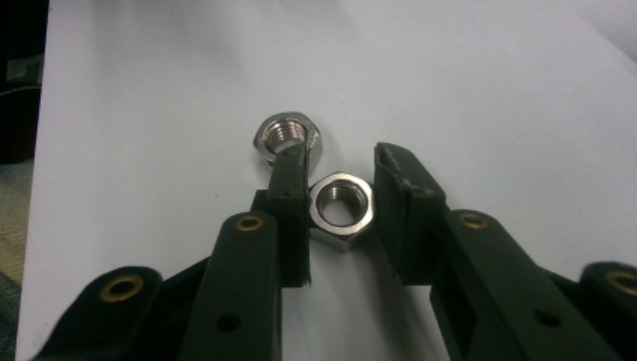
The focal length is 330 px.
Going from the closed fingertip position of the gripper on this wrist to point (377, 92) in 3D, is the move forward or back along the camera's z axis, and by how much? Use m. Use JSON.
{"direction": "forward", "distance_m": 0.020}

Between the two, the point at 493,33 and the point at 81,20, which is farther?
the point at 81,20

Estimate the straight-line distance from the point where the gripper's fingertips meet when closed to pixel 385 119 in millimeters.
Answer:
37

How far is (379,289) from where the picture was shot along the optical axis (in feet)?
0.322

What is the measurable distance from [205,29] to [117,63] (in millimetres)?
45

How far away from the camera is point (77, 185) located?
0.417 ft

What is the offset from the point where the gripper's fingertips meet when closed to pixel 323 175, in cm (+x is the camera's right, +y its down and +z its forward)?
(-0.7, -0.8, 0.5)

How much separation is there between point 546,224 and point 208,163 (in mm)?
118

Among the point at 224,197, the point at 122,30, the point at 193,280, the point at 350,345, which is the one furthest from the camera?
the point at 122,30

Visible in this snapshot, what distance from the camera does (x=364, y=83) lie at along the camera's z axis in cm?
13.6

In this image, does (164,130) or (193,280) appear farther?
(164,130)

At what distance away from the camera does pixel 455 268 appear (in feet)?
0.205

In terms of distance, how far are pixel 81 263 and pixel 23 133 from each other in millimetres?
184

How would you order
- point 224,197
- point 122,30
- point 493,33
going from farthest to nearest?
1. point 122,30
2. point 493,33
3. point 224,197

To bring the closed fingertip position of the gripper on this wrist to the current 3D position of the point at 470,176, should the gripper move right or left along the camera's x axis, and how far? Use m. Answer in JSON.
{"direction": "right", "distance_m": 0.043}

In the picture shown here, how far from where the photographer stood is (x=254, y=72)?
5.71 inches

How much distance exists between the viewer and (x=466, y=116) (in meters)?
0.123

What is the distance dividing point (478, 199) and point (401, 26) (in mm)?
89

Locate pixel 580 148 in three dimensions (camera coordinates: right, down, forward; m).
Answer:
(0.091, -0.011, 0.112)

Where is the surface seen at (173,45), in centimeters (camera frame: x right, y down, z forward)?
(-7.1, -6.6, 16.0)

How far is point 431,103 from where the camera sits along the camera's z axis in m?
0.128

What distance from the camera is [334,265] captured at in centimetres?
10.2

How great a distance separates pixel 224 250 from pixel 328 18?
134mm

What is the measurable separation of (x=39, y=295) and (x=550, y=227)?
0.167m

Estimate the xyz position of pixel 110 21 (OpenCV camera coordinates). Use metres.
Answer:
(-0.112, -0.085, 0.175)

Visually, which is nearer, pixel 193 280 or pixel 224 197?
pixel 193 280

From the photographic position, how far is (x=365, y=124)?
0.413ft
